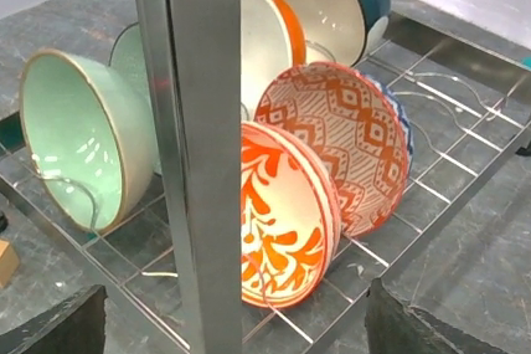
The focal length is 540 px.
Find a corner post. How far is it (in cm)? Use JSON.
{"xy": [195, 183], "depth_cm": 13.4}
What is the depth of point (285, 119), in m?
0.371
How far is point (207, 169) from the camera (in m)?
0.134
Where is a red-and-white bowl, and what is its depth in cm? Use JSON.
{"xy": [283, 215], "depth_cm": 35.1}
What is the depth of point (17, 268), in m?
0.401
